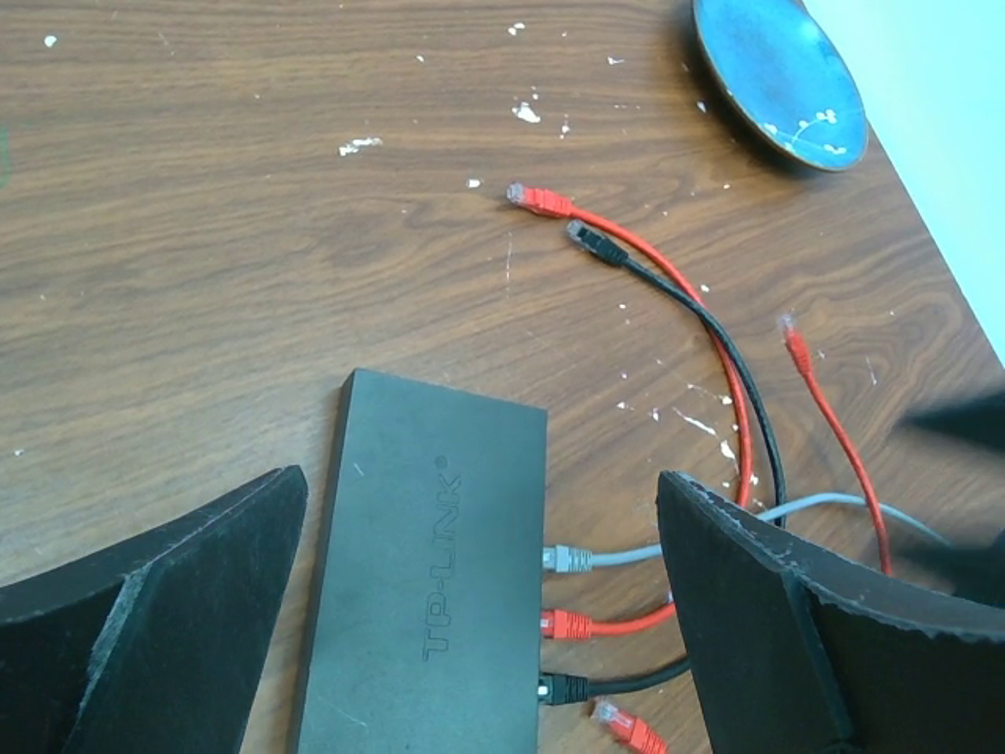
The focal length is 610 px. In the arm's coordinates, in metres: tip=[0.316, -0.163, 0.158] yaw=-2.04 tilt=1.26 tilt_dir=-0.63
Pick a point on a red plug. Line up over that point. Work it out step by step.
Red plug: pixel (630, 729)
Spot straight below the gripper: (361, 541)
Error right in the picture ≈ 0.141 m
Error up in the picture ≈ -0.080 m
Picture right, in the arm's axes = (cos(yaw), sin(yaw)) = (cos(-2.04), sin(-2.04)) = (-0.452, -0.892)
Picture up, in the arm's axes = (-sin(yaw), cos(yaw)) = (0.892, -0.452)
Move = error right * picture right + error up * picture up = 0.141 * (-0.452, -0.892) + (-0.080) * (0.892, -0.452) = (-0.135, -0.090) m
New position = tip + move = (0.316, -0.163) + (-0.135, -0.090) = (0.181, -0.253) m
Distance to move = sqrt((-0.135)^2 + (-0.090)^2) = 0.162 m
Lined up before moving (within 0.02 m)? 0.162 >= 0.02, so no
